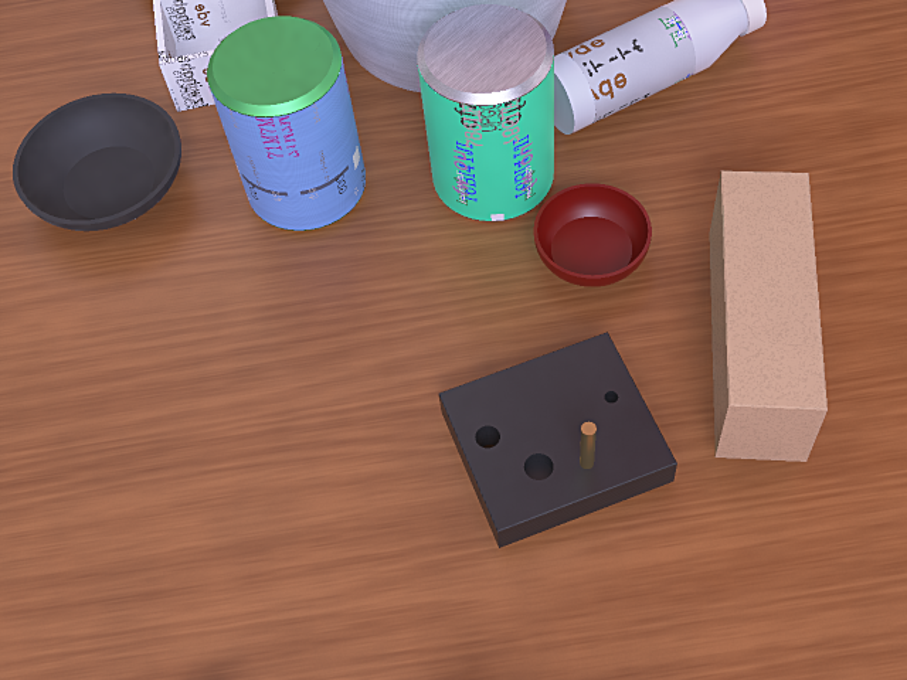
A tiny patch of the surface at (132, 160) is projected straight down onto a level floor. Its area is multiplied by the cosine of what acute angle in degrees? 0
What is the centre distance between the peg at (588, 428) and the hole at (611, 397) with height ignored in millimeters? 40
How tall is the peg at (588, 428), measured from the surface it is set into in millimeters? 38
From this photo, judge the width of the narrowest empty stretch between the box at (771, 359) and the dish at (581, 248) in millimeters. 35
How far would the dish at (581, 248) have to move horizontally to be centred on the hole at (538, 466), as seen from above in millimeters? 152
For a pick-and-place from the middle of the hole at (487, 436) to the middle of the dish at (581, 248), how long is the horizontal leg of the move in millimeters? 144
